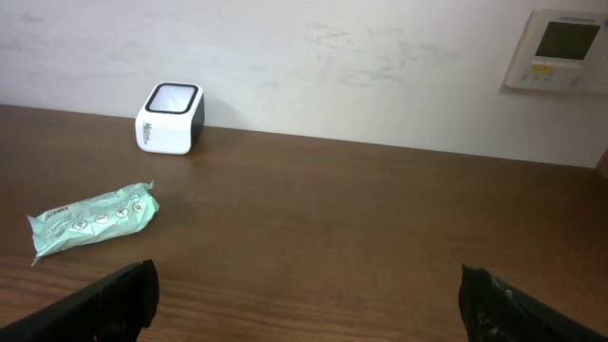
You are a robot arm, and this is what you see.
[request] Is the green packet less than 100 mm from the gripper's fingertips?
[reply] nope
